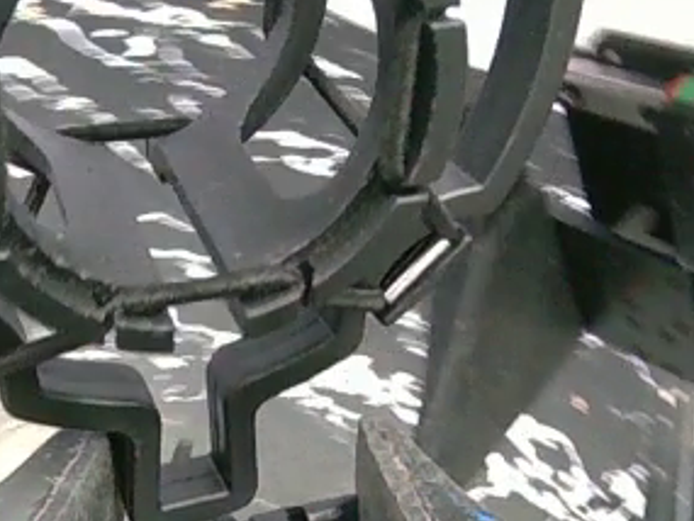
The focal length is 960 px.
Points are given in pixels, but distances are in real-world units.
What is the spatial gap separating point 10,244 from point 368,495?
0.174ft

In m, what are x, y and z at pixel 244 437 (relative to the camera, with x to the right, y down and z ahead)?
(-0.015, 0.025, 0.135)

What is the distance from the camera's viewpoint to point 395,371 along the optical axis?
20.91 inches

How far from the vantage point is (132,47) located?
0.582 metres

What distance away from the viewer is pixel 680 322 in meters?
0.245

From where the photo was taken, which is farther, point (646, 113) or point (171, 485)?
point (646, 113)

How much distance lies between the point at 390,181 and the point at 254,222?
0.020 metres

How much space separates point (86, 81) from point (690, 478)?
0.423 metres

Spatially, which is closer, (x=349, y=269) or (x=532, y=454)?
(x=349, y=269)

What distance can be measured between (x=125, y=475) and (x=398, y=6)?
0.074 meters

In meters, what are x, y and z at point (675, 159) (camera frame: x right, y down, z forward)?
(0.066, -0.020, 0.202)

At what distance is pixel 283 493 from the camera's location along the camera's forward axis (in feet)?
1.548

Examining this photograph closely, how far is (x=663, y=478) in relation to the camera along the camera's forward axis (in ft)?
1.839

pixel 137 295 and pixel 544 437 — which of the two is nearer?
pixel 137 295

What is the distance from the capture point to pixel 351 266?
0.405ft

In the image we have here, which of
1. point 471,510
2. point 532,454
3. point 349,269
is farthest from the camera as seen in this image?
point 532,454

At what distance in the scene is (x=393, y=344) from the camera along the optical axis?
53.9 cm

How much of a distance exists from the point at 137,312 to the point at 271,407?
38.9 centimetres

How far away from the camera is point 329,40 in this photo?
2.096 feet

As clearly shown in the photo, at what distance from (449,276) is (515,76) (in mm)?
126

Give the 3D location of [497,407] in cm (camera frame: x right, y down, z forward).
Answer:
(4.0, 4.0, 25.8)

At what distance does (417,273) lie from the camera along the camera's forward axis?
127 millimetres

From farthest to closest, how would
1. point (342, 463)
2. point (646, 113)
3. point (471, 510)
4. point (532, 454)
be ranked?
1. point (532, 454)
2. point (342, 463)
3. point (646, 113)
4. point (471, 510)
